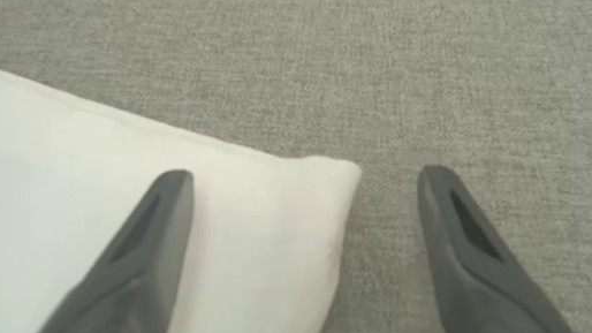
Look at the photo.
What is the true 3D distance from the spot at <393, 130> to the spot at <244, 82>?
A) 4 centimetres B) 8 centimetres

A) 4 centimetres

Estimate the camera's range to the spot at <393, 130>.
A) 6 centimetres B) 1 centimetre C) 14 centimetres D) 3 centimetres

C) 14 centimetres

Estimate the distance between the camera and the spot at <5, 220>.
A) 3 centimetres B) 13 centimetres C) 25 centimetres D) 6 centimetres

B) 13 centimetres

